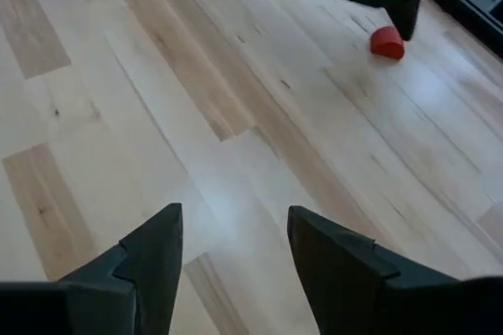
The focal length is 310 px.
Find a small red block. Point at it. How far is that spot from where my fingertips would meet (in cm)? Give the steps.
Where the fingertips would meet: at (239, 216), depth ≈ 10.9 cm
Small red block: at (386, 40), depth ≈ 36.7 cm
Forward = object depth - fingertip depth = 36.7 - 10.9 = 25.8 cm
Right of the fingertips ≈ 20.0 cm
Down from the fingertips ≈ -16.4 cm
Straight-line distance = √(forward² + right² + down²) = √(25.8² + 20.0² + (-16.4)²) = 36.5 cm
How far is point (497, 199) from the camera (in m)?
0.31
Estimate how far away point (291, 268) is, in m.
0.26
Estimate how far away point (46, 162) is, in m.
0.27
